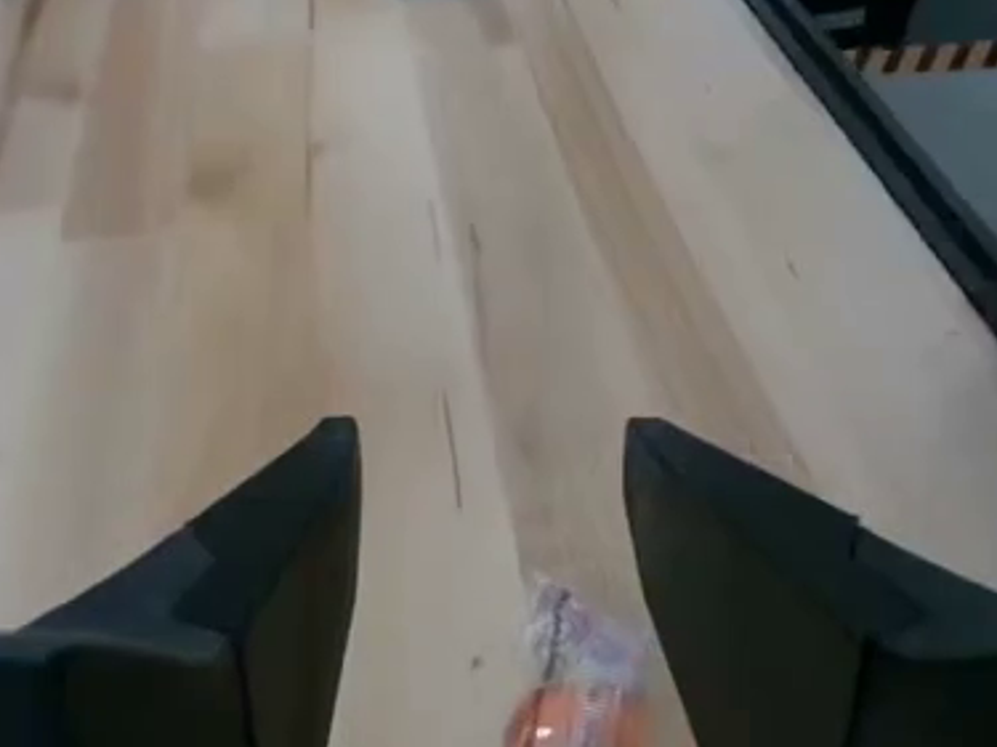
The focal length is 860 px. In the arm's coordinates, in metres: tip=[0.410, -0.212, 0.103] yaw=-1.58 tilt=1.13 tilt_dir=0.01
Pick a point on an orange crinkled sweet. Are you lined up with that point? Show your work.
Orange crinkled sweet: pixel (564, 716)
Spot straight below the gripper: (492, 730)
Offset right in the image ≈ 0.016 m
Offset up in the image ≈ 0.002 m
Image right, in the arm's axes = (cos(yaw), sin(yaw)) = (cos(-1.58), sin(-1.58)) = (-0.009, -1.000)
Image up, in the arm's axes = (-sin(yaw), cos(yaw)) = (1.000, -0.009)
Move = offset right × image right + offset up × image up = 0.016 × (-0.009, -1.000) + 0.002 × (1.000, -0.009) = (0.002, -0.016) m
Goal = tip + move = (0.410, -0.212) + (0.002, -0.016) = (0.412, -0.228) m
Distance to move = √(0.002² + (-0.016)²) = 0.016 m
Lined up (within 0.02 m)? 0.016 < 0.02, so yes
